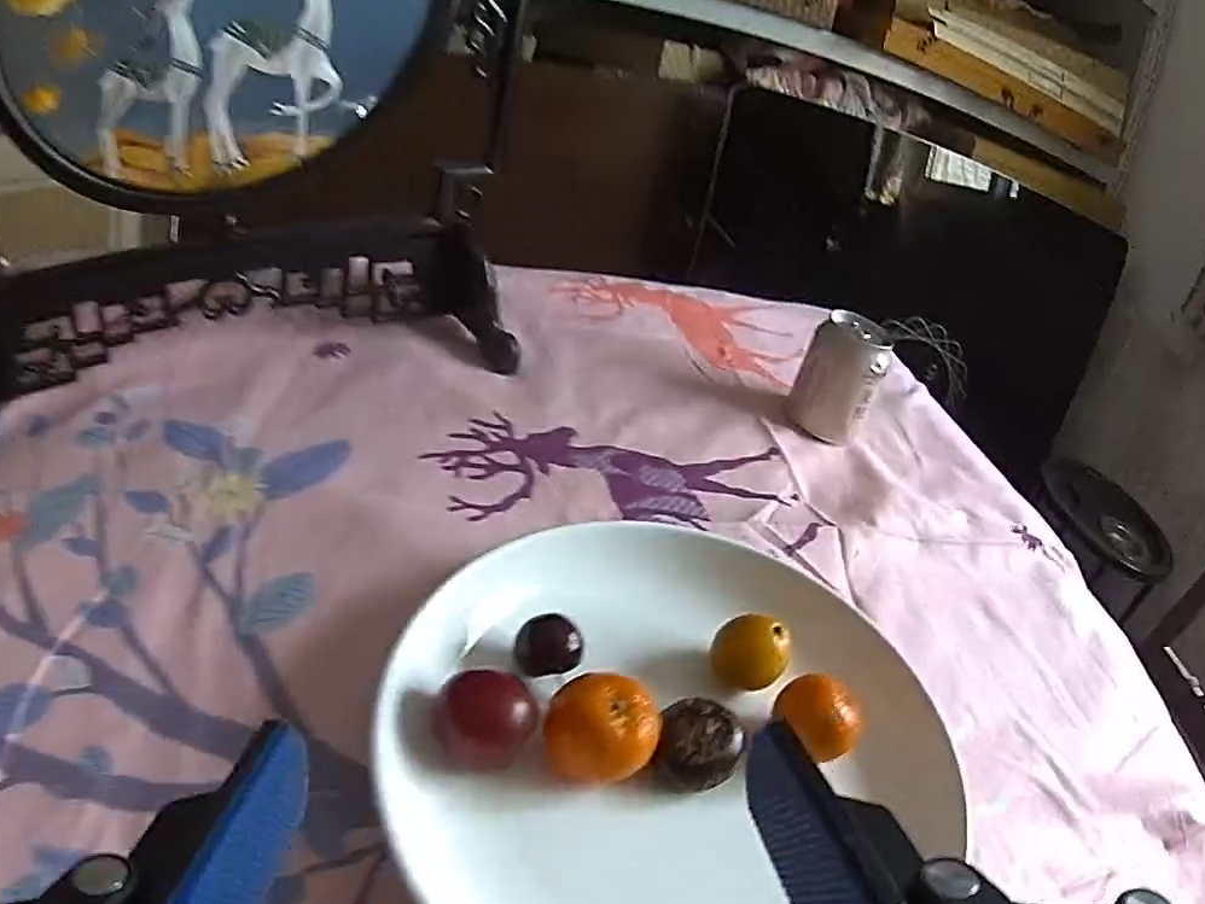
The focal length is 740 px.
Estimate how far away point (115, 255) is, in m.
0.395
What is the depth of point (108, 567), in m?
0.332
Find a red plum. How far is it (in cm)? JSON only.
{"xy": [487, 718], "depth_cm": 26.5}
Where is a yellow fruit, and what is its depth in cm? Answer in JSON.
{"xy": [750, 651], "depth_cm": 31.4}
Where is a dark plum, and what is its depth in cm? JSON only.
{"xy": [547, 645], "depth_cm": 30.4}
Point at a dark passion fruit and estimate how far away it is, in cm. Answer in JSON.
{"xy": [702, 741], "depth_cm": 28.1}
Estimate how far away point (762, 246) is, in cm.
112.3
